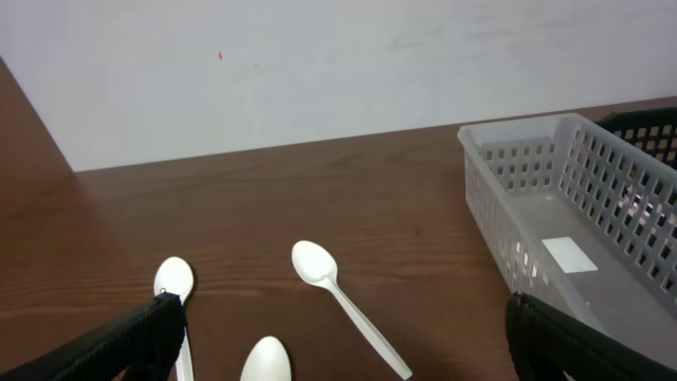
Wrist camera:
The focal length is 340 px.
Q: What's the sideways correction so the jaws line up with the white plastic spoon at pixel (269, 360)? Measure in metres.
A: left 0.053 metres
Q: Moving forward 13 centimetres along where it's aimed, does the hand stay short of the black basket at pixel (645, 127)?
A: yep
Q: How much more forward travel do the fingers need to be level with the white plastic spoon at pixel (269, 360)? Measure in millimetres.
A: 104 millimetres
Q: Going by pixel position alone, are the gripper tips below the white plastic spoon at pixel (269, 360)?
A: nope
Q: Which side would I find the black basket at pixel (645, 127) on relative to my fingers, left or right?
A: right
